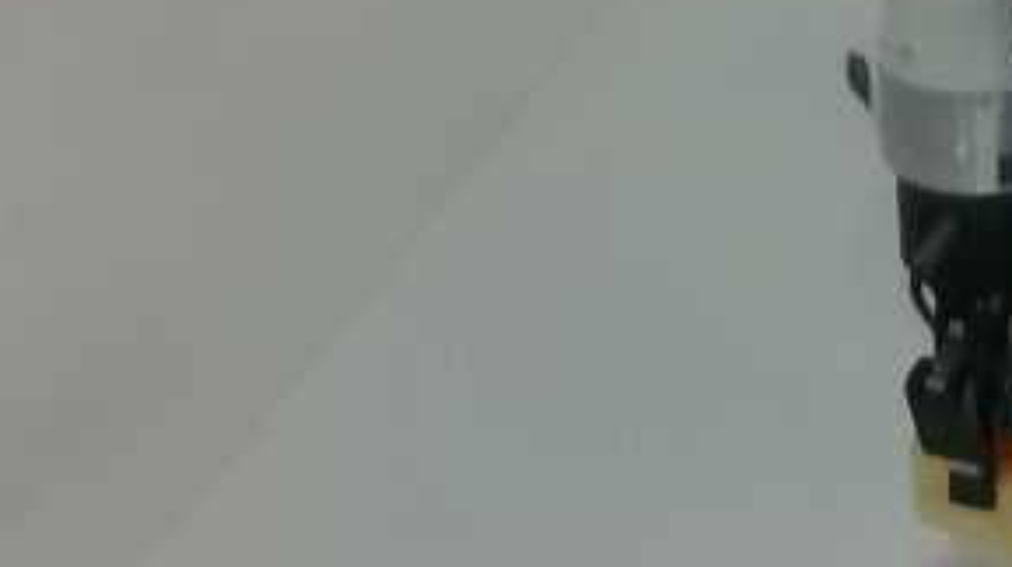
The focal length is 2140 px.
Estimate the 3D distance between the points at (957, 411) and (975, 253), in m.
0.069
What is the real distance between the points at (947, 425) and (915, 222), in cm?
9.2
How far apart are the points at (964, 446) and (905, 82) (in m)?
0.173
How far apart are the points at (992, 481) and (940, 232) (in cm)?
14.1
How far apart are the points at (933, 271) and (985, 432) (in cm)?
8.9
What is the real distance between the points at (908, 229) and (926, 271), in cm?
2.0
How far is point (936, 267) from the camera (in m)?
0.919
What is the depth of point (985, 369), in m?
0.951
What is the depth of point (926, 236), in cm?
91.4
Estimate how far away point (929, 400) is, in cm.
92.5
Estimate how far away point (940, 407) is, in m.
0.926
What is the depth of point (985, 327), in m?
0.934
